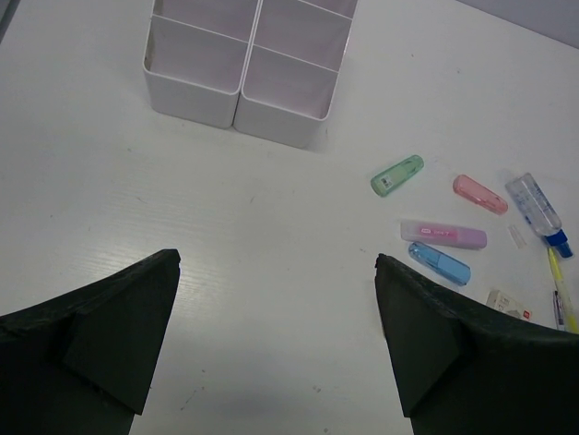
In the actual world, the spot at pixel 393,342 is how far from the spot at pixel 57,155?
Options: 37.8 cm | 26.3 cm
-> 37.8 cm
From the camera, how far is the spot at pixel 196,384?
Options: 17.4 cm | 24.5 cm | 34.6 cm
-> 34.6 cm
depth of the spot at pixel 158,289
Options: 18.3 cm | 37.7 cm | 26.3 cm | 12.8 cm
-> 12.8 cm
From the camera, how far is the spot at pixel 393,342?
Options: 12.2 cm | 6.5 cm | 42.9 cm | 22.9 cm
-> 12.2 cm
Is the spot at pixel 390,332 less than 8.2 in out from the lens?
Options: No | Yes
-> Yes
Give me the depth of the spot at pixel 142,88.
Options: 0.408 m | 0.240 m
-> 0.408 m
